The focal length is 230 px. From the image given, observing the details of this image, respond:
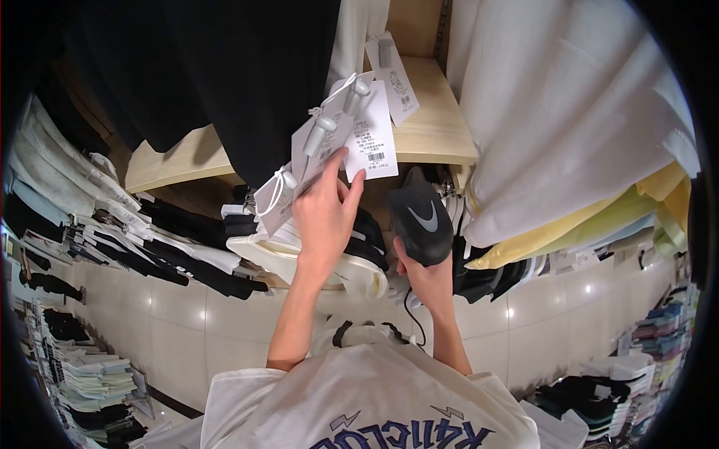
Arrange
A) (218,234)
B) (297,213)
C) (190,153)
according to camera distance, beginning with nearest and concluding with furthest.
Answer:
(297,213) → (190,153) → (218,234)

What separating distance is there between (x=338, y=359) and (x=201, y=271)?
62.6 centimetres

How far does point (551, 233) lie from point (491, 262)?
137mm

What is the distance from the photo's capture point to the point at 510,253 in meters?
0.234

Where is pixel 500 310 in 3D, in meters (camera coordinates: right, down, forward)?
(1.057, 0.588, 1.373)

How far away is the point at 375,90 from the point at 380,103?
1.9 centimetres

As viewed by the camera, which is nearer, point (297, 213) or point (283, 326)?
point (297, 213)

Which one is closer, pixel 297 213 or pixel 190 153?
pixel 297 213

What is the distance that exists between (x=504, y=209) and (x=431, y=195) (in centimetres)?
9.4

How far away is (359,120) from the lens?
27.8 cm

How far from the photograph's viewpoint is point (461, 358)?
340 mm

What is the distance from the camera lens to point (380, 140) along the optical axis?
293mm

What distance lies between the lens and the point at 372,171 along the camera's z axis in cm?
32.2

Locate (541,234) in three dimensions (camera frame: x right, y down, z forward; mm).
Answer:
(179, 3, 169)

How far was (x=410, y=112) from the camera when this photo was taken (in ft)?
1.076

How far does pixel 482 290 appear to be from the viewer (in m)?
0.799

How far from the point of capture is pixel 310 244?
0.297 m

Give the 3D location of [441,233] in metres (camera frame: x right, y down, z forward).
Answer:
(0.103, 0.004, 0.265)

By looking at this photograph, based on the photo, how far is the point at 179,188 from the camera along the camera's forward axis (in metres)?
1.016

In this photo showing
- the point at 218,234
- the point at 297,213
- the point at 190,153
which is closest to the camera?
the point at 297,213

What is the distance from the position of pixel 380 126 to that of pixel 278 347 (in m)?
0.380

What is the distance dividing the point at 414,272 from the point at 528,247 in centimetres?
15.0
